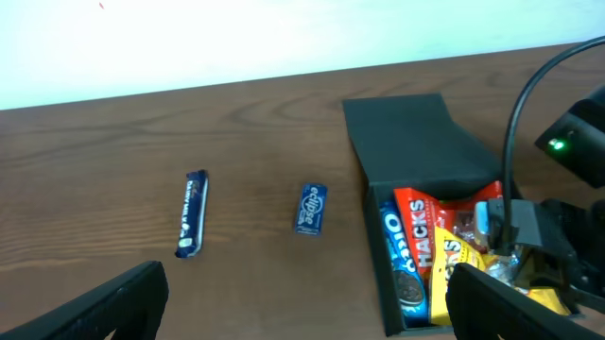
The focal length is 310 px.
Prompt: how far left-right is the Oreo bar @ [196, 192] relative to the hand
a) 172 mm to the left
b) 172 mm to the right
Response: a) 172 mm to the left

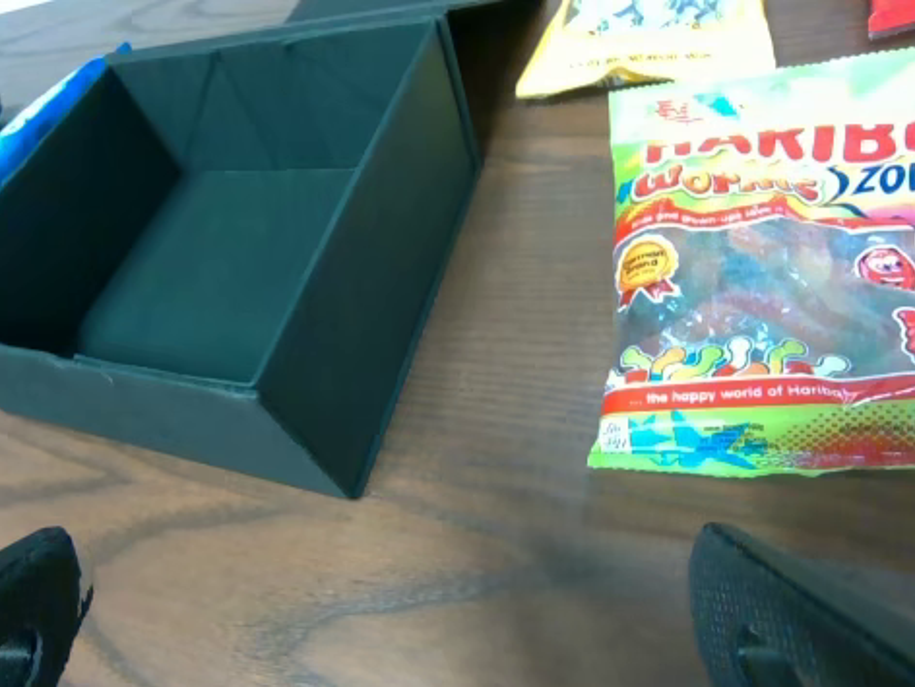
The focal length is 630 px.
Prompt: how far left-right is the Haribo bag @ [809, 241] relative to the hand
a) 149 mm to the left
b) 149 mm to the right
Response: b) 149 mm to the right

